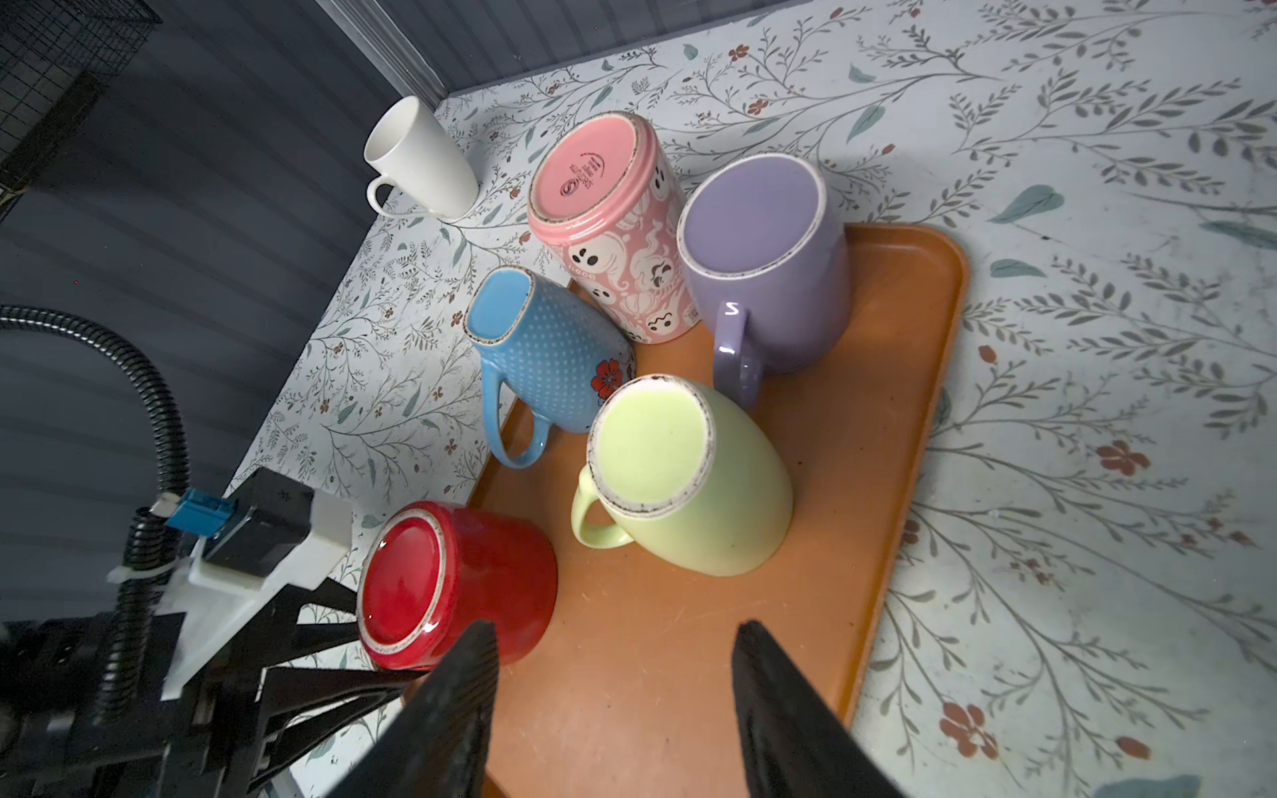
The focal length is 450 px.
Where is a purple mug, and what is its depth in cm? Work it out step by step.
Pixel: (760, 228)
Edges: (693, 297), (847, 256)
Apparent span = sqrt((847 - 693)**2 + (297 - 256)**2) = 159 px
Real span ~ 7.8 cm
Distance = focal length * real span / apparent span = 450 * 7.8 / 159 = 22.1 cm
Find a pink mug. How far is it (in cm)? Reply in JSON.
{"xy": [605, 197], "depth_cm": 22.9}
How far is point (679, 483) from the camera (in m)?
0.171
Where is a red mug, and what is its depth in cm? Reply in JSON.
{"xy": [459, 566], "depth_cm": 23.3}
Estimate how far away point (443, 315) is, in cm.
48.0
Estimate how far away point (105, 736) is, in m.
0.183
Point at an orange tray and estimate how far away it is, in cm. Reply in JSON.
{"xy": [614, 719], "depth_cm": 24.7}
